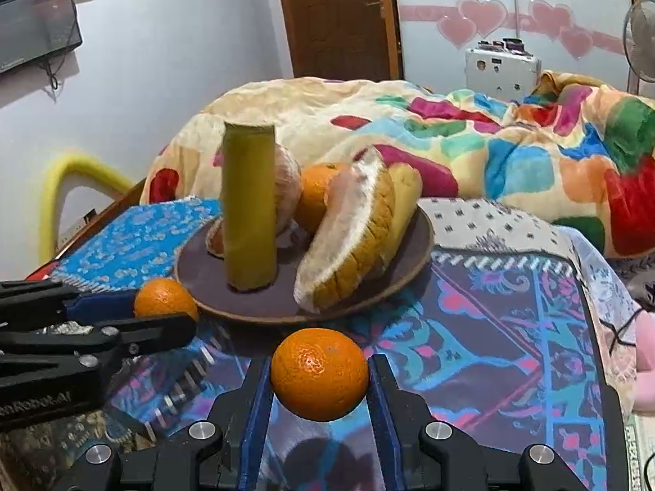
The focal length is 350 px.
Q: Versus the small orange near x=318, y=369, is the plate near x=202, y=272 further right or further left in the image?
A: left
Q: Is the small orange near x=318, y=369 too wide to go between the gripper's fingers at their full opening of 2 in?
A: no
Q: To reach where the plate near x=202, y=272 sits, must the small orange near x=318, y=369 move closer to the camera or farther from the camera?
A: farther
